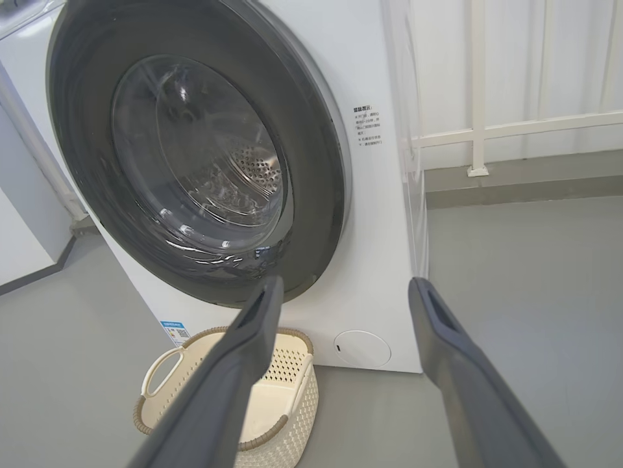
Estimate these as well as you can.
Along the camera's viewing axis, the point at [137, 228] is 56 centimetres out.
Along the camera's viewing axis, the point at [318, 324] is 57 centimetres out.
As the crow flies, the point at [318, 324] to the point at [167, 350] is 49 centimetres.
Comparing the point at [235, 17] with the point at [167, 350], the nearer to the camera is the point at [235, 17].
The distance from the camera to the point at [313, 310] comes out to 56 centimetres.
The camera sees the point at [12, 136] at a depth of 157 centimetres.
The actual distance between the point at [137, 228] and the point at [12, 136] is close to 158 centimetres.
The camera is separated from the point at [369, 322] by 53 centimetres.
